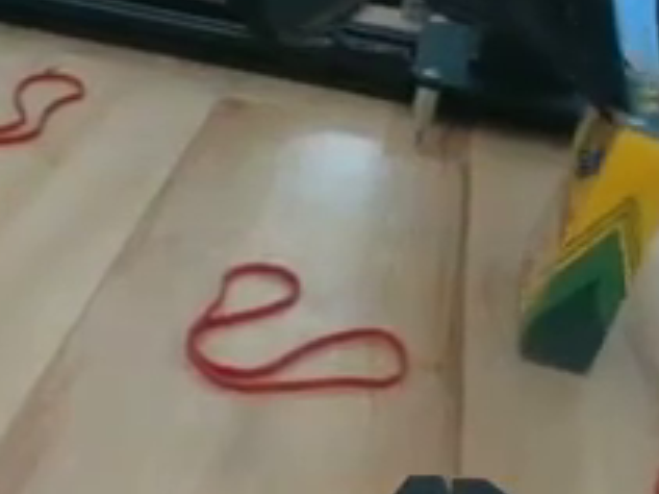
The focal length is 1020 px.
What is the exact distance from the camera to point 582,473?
0.32 meters

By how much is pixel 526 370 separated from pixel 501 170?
18.0 centimetres

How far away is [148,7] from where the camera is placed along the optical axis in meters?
0.62

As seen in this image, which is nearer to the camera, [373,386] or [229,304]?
[373,386]

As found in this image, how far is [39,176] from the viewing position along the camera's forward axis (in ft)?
1.47

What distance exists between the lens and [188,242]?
0.42 meters

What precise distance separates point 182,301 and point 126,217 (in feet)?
0.21

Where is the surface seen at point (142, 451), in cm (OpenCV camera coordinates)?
(-5.6, 6.2, 30.4)

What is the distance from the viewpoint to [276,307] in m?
0.38

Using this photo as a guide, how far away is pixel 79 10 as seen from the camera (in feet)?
1.97

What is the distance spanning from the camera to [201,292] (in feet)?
1.27

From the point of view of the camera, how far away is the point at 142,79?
1.851 feet

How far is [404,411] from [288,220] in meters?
0.13

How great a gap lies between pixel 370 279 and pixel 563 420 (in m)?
0.10

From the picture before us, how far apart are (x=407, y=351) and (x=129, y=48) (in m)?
0.31

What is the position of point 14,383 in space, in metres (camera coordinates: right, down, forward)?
(-0.100, 0.044, 0.324)

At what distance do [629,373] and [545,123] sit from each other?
0.24 metres

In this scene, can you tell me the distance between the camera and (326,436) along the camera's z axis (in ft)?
1.06

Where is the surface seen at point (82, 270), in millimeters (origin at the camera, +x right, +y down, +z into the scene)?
(-93, 10, 388)
